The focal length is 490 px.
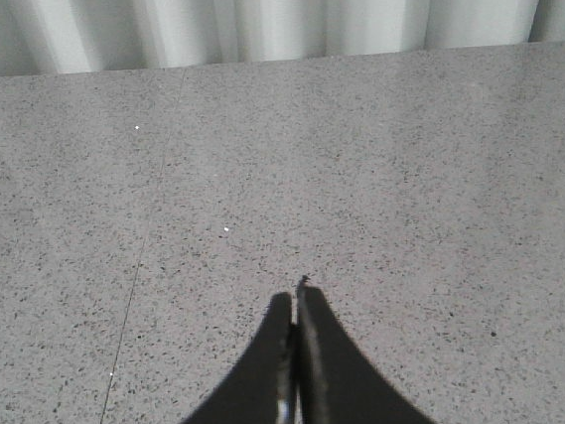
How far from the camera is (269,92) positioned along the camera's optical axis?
1.824 ft

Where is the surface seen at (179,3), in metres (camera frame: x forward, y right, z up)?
(0.570, -0.121, 0.245)

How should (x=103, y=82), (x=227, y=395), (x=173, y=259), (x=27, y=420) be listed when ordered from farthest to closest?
(x=103, y=82)
(x=173, y=259)
(x=27, y=420)
(x=227, y=395)

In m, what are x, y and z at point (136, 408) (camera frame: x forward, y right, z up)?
(0.287, -0.083, -0.112)

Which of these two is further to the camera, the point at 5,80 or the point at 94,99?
the point at 5,80

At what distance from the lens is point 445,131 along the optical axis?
482 mm

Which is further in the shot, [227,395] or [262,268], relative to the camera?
[262,268]

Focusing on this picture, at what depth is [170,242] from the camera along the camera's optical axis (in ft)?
1.26

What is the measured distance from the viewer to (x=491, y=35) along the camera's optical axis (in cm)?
62.2

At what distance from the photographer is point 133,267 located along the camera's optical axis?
1.203 feet

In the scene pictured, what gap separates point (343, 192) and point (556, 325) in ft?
0.60

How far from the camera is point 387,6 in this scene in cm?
58.5

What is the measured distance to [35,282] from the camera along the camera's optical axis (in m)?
0.36

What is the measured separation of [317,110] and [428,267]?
0.23 m

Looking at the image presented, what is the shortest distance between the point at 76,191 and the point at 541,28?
1.999ft

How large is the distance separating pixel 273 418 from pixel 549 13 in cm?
72.0

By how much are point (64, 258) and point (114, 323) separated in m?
0.08

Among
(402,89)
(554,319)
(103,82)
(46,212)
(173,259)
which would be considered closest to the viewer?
(554,319)

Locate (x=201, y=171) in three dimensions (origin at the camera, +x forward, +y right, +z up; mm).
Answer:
(451, -75, 38)

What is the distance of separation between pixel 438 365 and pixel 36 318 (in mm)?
263

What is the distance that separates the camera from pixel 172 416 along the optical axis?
283 mm

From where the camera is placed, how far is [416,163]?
446mm

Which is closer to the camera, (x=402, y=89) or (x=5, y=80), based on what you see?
(x=402, y=89)
